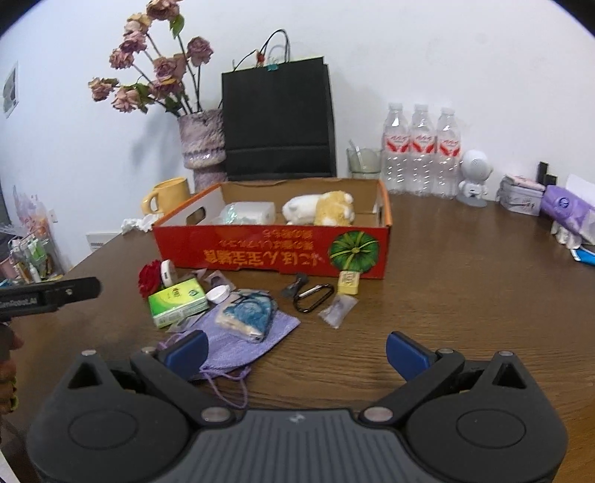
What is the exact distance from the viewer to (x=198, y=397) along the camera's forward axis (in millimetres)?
61

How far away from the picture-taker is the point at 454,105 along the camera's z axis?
1.685 ft

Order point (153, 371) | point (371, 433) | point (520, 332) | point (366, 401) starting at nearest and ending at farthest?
1. point (371, 433)
2. point (153, 371)
3. point (366, 401)
4. point (520, 332)

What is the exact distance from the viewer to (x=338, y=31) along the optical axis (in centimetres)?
48.9

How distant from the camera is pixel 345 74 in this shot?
55.0cm

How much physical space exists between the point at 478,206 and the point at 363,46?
18.82 inches

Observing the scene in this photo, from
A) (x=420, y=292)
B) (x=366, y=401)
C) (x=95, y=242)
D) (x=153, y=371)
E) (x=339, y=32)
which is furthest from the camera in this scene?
(x=95, y=242)

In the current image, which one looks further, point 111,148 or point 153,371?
point 111,148

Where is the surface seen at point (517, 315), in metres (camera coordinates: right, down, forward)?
(0.255, 0.057, 0.247)

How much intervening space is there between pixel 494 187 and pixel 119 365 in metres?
0.808

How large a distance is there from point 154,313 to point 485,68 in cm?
83.8

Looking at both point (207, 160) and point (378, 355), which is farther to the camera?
point (207, 160)

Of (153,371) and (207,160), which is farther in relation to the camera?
(207,160)

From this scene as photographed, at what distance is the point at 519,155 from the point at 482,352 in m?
0.627

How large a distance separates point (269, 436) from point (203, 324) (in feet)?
0.781

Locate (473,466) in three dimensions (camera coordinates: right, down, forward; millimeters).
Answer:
(33, 37, 34)

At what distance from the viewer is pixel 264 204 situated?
490 millimetres

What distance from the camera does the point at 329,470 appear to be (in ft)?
0.130

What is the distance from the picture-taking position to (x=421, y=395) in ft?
0.203

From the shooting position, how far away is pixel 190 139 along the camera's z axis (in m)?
0.607

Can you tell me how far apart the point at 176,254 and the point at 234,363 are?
224mm

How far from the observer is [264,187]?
0.534m

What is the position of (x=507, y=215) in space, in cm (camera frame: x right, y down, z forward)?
(48.4, -11.9, 50.1)
